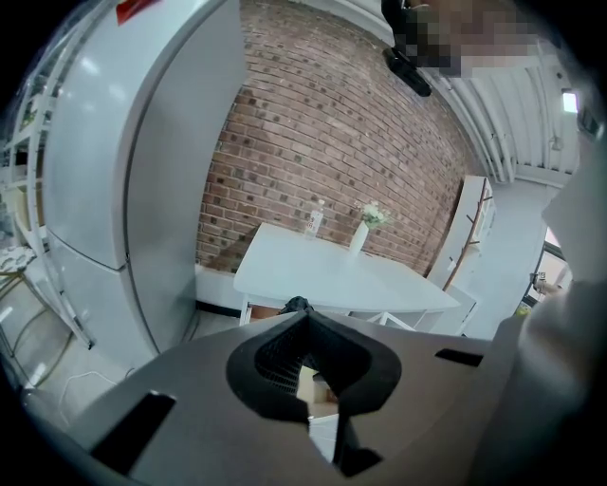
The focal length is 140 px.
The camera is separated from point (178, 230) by eighteen inches.
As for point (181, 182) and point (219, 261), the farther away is point (219, 261).
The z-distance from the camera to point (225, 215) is twenty-nine inches.
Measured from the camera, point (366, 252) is forty inches away.
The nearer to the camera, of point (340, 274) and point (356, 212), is point (340, 274).
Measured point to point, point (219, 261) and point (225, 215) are twelve inches apart.
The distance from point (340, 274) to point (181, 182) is twenty-six inches.
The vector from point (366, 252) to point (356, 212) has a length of thirteen inches.
